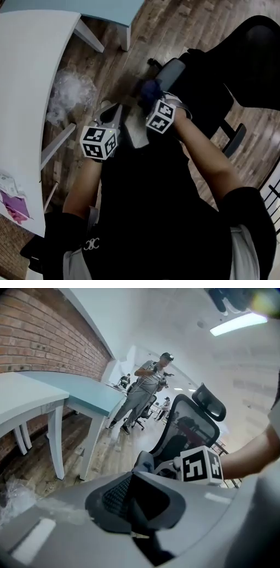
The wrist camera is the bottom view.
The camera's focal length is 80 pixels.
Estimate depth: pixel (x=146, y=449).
It's roughly 1.684 m from the lens.

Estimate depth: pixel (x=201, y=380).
It's roughly 2.211 m from the lens.

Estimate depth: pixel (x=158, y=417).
It's roughly 4.660 m from the lens.

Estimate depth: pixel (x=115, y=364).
It's roughly 1.792 m from the lens.

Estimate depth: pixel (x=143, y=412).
It's roughly 2.103 m from the lens.

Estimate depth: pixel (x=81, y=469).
It's roughly 0.527 m from the lens.

